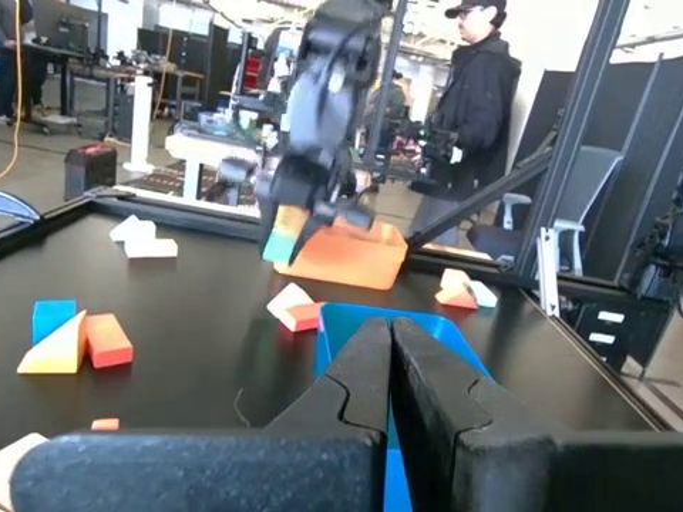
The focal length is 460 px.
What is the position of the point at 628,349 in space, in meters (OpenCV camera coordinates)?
(0.517, 0.168, 0.813)

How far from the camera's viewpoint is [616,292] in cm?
80.7

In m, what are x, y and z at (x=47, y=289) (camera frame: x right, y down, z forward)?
(-0.303, 0.034, 0.477)

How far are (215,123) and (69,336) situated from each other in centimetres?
179.8

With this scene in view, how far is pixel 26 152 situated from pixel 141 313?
4.58m

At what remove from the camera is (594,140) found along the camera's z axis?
115.39 inches

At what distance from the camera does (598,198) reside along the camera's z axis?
276.3cm

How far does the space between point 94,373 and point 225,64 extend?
4180mm

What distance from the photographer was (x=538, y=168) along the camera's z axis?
0.74 meters

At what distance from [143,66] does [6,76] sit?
1347 millimetres

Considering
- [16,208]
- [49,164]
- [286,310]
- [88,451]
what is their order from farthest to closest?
1. [49,164]
2. [16,208]
3. [286,310]
4. [88,451]

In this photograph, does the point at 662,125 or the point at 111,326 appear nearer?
the point at 111,326

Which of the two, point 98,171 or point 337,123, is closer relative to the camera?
point 337,123

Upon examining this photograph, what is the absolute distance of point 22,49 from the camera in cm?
416.9

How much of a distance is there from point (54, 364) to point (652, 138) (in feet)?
9.56

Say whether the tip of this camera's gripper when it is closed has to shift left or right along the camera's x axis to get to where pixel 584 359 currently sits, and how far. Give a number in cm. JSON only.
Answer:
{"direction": "right", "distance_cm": 28.8}

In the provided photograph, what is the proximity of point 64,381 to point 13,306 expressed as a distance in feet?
0.45

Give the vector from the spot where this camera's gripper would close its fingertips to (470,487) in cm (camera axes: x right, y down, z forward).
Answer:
(0.4, 0.9, -5.1)

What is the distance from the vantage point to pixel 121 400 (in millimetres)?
341

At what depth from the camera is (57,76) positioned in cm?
449.1

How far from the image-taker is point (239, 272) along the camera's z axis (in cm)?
61.1

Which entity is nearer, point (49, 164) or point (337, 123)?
point (337, 123)

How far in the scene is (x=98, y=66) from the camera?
4300mm

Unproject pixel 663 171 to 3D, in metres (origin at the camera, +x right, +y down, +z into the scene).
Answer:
(1.652, -0.434, 2.314)

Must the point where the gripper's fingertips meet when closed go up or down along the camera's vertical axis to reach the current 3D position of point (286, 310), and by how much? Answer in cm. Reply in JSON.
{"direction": "down", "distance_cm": 4.0}

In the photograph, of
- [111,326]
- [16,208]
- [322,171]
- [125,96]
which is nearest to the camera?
[111,326]

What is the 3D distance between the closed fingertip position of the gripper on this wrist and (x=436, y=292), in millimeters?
584
